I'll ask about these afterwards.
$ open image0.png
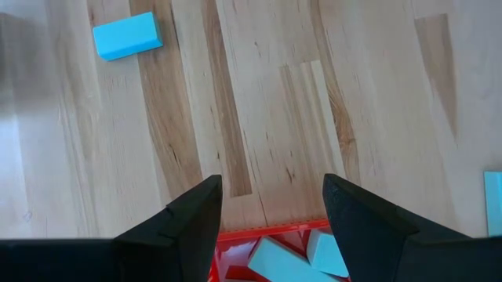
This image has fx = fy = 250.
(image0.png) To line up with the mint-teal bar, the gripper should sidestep left.
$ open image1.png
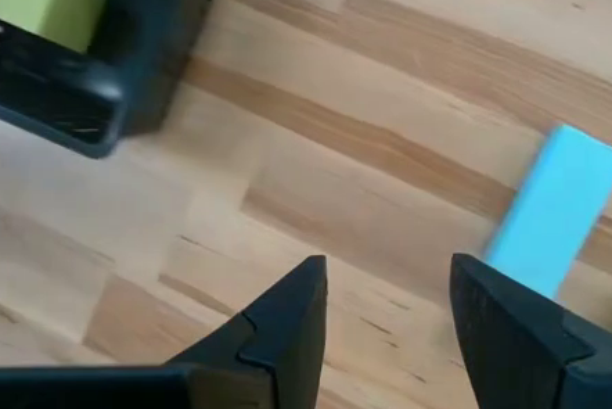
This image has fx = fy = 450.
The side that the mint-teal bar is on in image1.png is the right.
